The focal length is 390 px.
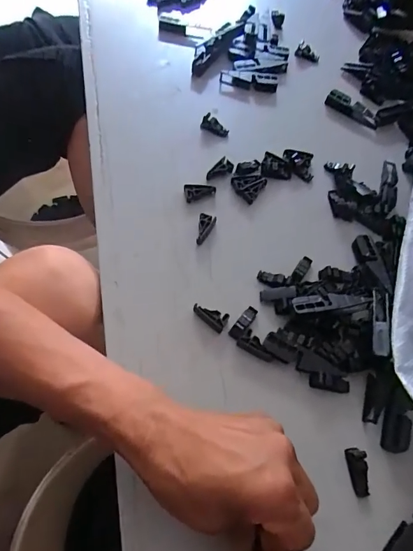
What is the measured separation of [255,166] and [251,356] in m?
0.19

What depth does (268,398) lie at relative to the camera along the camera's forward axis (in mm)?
300

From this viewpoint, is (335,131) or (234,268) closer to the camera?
(234,268)

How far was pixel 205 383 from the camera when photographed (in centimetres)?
30.1

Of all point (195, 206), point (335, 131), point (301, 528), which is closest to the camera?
point (301, 528)

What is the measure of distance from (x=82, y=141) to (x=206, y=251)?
0.27 metres

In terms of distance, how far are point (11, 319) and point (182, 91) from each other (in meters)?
0.33

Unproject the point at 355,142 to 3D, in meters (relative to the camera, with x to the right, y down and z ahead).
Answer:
(0.161, -0.144, 0.425)

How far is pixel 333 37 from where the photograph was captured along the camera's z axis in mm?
496

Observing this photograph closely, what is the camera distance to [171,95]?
0.45 m

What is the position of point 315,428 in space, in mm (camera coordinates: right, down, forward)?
(82, 115, 295)

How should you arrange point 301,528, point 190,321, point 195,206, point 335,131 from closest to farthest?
point 301,528 → point 190,321 → point 195,206 → point 335,131

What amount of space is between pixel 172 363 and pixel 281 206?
0.18 m

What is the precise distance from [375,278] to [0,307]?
284mm

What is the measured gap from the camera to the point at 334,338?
1.025 feet

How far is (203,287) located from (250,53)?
0.998ft

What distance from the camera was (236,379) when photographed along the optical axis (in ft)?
0.99

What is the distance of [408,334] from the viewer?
0.30 m

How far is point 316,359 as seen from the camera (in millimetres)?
302

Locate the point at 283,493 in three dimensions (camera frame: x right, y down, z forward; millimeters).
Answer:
(39, 111, 200)

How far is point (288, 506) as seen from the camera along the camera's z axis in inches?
7.94

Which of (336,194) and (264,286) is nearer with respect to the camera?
(264,286)

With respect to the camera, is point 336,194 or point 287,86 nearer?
point 336,194
